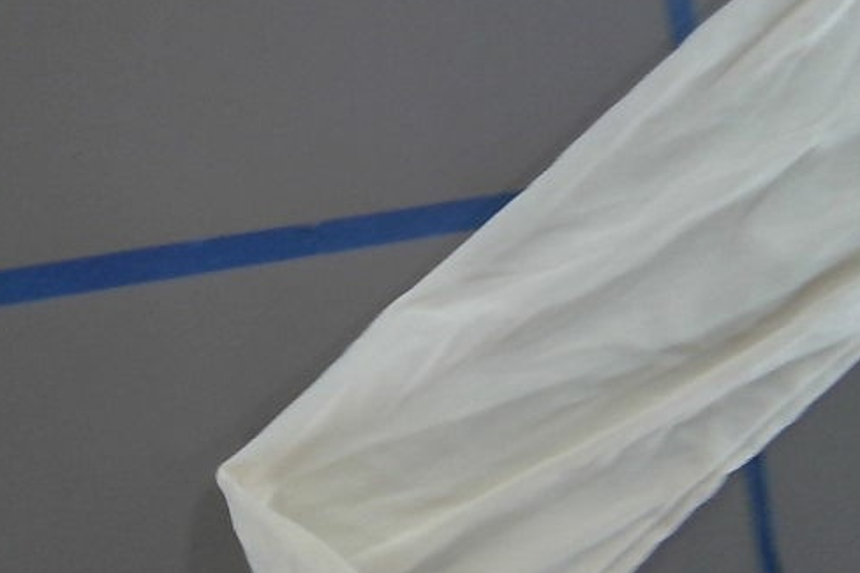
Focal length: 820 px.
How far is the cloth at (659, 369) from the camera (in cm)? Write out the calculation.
True span ≈ 11.2 cm
Edges: (507, 209), (745, 460)
Apparent span = √((745 - 507)² + (460 - 209)²) = 346 px
Distance = focal length · true span / apparent span = 820 · 11.2 / 346 = 26.5 cm
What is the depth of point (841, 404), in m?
0.28
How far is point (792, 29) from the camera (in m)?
0.28
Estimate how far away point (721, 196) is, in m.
0.27
